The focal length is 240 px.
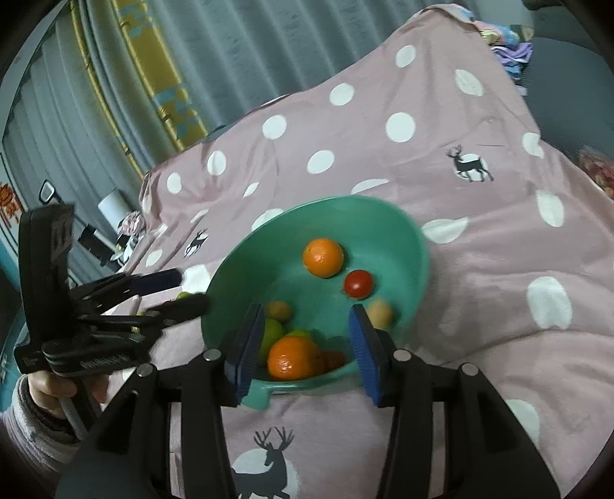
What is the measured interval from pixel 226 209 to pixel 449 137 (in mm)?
554

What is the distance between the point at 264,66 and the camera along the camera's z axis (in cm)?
75.9

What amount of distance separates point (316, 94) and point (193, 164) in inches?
16.58

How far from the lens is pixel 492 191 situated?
281mm

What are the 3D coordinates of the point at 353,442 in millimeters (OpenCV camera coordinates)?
(34, 143, 130)

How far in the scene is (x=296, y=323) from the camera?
24.7cm

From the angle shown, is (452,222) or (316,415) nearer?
(316,415)

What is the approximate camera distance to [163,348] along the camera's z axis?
293 mm

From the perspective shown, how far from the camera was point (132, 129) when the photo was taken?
0.814m

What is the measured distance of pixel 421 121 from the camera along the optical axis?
39.1 centimetres

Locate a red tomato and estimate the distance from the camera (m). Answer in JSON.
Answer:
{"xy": [358, 283], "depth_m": 0.226}

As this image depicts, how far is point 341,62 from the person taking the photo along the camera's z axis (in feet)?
2.484

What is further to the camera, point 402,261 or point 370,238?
point 370,238

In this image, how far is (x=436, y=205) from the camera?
295mm

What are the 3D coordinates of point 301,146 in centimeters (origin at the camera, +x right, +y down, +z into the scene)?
(-1.9, -26.4, 55.2)

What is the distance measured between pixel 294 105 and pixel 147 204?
1.976 ft

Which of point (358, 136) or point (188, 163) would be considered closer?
point (358, 136)

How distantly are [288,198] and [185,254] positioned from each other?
0.885 ft
